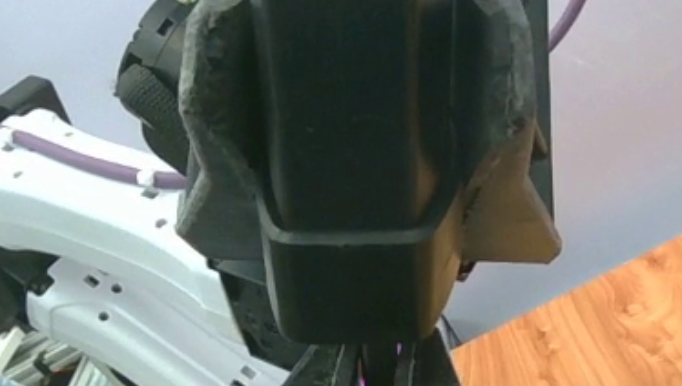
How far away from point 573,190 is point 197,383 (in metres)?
0.414

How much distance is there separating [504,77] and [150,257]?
11.68 inches

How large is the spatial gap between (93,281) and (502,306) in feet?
1.433

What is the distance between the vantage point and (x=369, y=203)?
0.293 ft

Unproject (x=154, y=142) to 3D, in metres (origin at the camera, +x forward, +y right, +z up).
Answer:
(0.307, -0.070, 0.019)

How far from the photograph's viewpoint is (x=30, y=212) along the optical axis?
39.6cm

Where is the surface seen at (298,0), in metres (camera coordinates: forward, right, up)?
(0.080, -0.004, 0.019)

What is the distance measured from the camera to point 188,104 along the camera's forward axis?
0.094 m

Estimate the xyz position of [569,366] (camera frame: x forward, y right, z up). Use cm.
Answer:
(62.2, 18.9, -14.3)

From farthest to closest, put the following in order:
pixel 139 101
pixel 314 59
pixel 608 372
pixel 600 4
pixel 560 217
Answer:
pixel 560 217 → pixel 600 4 → pixel 608 372 → pixel 139 101 → pixel 314 59

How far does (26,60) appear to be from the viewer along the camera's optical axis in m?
0.683

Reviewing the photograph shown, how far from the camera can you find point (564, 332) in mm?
661

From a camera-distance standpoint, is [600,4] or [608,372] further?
[600,4]

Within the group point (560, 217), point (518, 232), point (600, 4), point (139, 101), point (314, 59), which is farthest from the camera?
point (560, 217)

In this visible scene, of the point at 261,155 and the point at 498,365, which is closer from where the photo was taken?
the point at 261,155

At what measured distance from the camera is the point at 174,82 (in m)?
0.268

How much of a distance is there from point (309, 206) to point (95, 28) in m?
0.628

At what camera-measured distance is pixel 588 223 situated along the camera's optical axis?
73.0 centimetres

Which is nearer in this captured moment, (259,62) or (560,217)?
(259,62)

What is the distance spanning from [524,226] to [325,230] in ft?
0.158

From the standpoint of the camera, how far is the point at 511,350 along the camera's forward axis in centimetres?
68.3

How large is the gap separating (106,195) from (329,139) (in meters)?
0.308

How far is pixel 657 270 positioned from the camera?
661 millimetres
